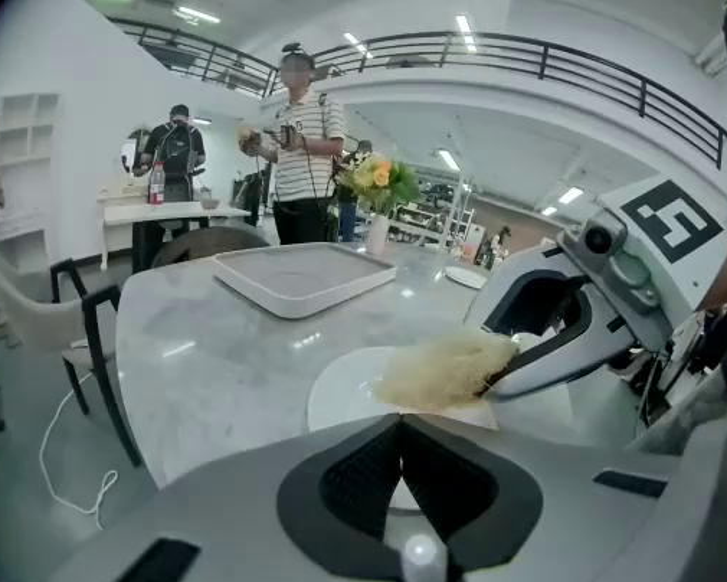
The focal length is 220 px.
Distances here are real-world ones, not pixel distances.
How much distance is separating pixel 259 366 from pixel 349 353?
85 mm

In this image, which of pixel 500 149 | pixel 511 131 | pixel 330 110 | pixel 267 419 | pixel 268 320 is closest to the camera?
pixel 267 419

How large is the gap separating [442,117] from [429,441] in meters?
4.07

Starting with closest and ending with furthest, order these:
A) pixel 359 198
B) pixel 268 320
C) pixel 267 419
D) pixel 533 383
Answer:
pixel 533 383, pixel 267 419, pixel 268 320, pixel 359 198

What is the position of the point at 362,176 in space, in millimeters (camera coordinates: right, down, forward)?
(-10, -318, 576)

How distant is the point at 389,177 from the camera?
0.56 meters

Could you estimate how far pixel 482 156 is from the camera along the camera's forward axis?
3.48m

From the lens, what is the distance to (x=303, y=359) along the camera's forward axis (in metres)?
0.20

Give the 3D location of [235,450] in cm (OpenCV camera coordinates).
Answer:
(-8.7, 10.0, 11.3)

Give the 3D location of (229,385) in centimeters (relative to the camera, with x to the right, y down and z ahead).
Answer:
(-11.2, 7.5, 16.0)

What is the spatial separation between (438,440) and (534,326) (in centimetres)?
12.5

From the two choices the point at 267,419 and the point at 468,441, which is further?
the point at 267,419

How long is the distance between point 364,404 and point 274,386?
7.7cm

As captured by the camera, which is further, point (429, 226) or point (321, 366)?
point (429, 226)

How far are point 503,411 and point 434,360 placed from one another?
14.9 centimetres

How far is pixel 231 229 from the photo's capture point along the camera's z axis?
98.3 centimetres

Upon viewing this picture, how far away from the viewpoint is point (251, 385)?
0.540ft

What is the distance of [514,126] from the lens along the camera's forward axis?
7.315 feet

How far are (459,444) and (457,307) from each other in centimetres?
36.9

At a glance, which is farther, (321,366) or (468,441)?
(321,366)

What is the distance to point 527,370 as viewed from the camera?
0.09m

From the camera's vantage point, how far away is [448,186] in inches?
99.93

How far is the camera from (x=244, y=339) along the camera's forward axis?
21.7 cm
